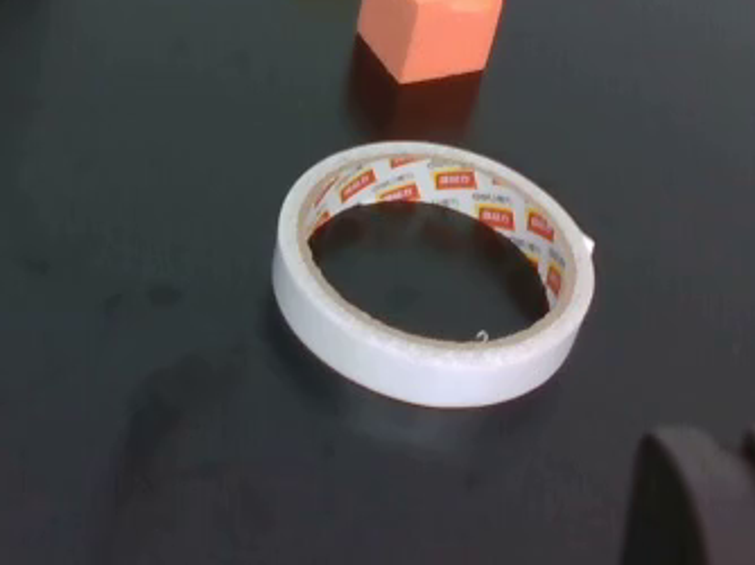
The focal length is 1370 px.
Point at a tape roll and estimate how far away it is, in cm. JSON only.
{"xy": [419, 369], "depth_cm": 39.0}
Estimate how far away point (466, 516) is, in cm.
37.1
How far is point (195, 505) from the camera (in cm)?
36.4
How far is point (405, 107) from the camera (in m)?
0.504
